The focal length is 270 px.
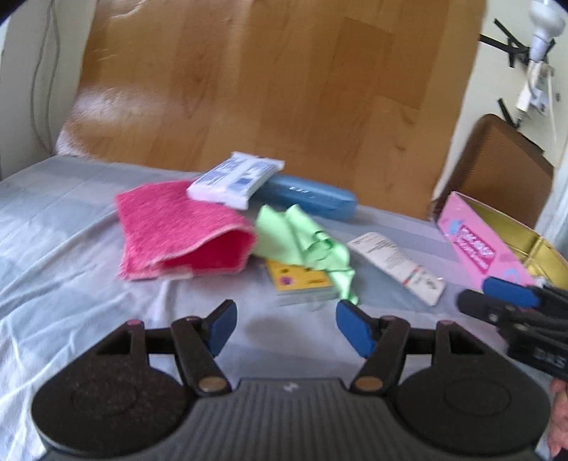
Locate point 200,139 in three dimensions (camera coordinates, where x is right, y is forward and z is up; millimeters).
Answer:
(-153, 391, 166)

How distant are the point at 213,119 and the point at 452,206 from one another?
1.359 ft

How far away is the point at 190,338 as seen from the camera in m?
0.08

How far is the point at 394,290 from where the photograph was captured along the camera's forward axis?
0.22m

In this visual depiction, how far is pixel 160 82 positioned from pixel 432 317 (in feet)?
1.63

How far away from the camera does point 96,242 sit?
6.98 inches

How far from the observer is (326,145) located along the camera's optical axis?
0.41m

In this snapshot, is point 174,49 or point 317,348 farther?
point 174,49

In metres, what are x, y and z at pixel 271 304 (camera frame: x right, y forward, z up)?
(-0.015, 0.174, -0.044)

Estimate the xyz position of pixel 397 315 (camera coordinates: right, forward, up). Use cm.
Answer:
(8.3, 19.2, -6.0)

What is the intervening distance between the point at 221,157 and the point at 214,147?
2.0cm

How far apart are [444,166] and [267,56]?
14.57 inches

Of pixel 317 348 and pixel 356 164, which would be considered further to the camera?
pixel 356 164

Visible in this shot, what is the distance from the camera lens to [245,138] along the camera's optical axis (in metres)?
0.40

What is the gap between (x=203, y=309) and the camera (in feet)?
0.52

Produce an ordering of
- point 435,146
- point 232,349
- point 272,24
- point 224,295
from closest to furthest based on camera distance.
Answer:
point 232,349 < point 224,295 < point 272,24 < point 435,146

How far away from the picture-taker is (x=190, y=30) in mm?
297

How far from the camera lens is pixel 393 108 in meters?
0.38

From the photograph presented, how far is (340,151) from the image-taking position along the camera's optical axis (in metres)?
0.41

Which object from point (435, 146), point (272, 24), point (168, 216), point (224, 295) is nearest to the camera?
point (224, 295)

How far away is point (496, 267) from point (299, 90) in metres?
0.37

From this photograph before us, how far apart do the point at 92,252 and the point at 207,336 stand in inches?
5.90
